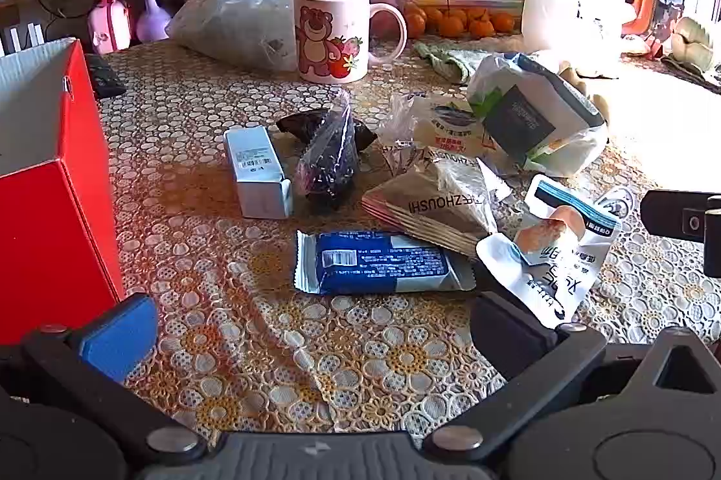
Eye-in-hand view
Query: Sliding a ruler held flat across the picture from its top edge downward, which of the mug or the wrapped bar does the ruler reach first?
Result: the mug
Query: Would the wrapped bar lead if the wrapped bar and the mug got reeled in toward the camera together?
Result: yes
